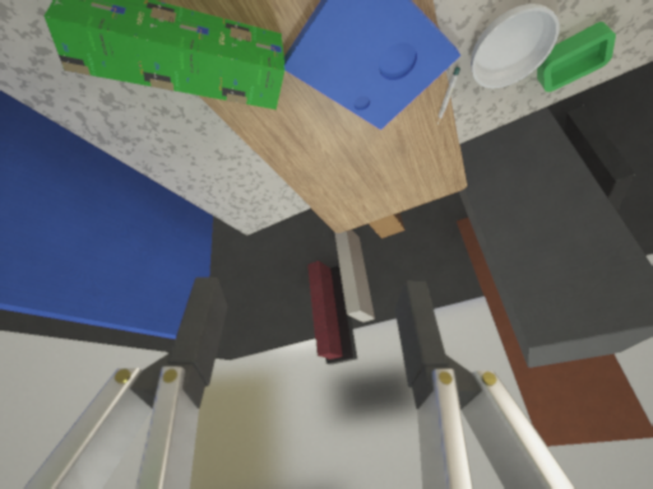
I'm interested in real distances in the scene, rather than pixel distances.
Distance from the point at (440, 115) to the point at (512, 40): 11.7 centimetres
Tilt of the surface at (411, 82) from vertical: 89 degrees
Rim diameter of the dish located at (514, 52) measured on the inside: 9.0 centimetres
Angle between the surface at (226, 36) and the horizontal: 90 degrees
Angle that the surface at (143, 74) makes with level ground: 0 degrees
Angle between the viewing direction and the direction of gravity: 61 degrees
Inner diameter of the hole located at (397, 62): 4.6 centimetres
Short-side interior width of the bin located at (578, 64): 3.7 centimetres
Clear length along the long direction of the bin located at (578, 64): 6.0 centimetres
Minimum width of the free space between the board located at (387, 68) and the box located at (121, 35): 0.6 centimetres
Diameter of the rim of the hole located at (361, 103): 2.2 centimetres
